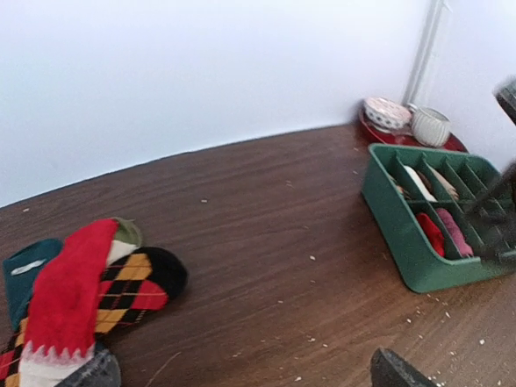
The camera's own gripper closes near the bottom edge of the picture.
measured depth of the bright red knit sock at x=62, y=311 ... 10.3 inches
the bright red knit sock at x=62, y=311 L-R distance from jaws ... 7.6 inches left
